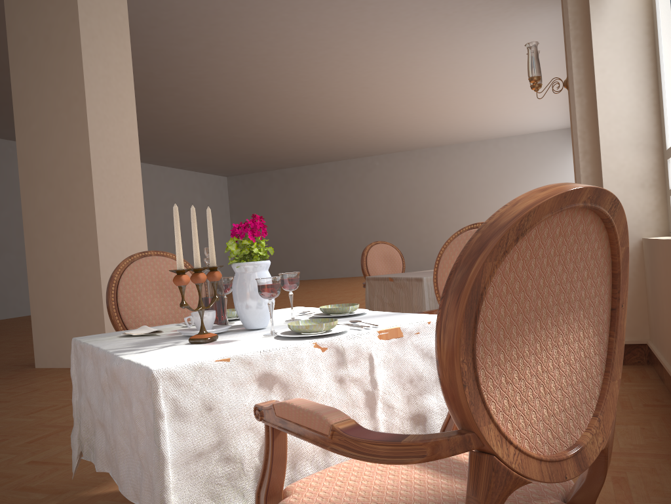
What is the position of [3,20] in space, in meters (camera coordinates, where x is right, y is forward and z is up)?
(-4.03, 7.05, 2.90)

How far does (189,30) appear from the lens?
25.6 ft

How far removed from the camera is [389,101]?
40.8ft

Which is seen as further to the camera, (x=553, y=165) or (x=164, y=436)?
(x=553, y=165)

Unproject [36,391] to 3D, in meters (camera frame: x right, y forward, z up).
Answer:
(-2.26, 4.40, -1.00)

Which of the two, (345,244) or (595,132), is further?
(345,244)

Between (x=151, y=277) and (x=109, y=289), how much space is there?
6.4 inches

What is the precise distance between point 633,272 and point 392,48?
655 centimetres

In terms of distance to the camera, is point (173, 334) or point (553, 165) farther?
point (553, 165)

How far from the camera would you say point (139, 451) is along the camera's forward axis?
1134 mm

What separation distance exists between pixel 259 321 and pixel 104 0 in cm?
516

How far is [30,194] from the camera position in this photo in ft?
18.0

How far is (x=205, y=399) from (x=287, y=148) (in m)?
16.2

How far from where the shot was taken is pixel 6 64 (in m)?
8.52

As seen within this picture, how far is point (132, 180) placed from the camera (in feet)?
18.6

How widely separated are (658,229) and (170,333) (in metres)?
3.20

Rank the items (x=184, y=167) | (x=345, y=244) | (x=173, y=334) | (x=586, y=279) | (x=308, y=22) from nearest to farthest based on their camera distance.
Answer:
(x=586, y=279) < (x=173, y=334) < (x=308, y=22) < (x=184, y=167) < (x=345, y=244)

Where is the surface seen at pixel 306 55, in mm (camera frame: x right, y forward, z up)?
(-460, 9163, 3206)

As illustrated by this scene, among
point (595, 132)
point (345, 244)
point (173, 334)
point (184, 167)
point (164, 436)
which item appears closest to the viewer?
point (164, 436)

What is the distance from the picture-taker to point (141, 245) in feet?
18.8

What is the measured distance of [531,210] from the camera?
717 mm

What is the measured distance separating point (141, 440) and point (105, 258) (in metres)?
4.50

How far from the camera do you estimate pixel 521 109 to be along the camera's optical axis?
14.3 meters
